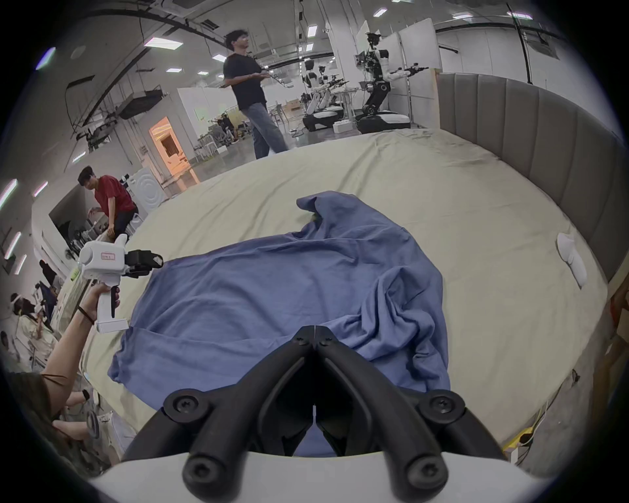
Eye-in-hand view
1. What's the 3D distance the surface at (195, 322) to the surface at (351, 104)?
4.209 m
2. Which is the far one, the surface at (236, 150) or the surface at (195, 322)?
the surface at (236, 150)
3. What's the camera depth reading for the surface at (169, 276)?
0.368 m
4. Work out how far the surface at (351, 104) is from the camera's viewpoint.
2.943 m
5. Who is nearer to the camera, the surface at (344, 170) or the surface at (292, 139)?
the surface at (344, 170)
6. What distance separates the surface at (177, 341) from the surface at (292, 139)?
4.003 m
7. the depth at the surface at (177, 341)?
0.221 m
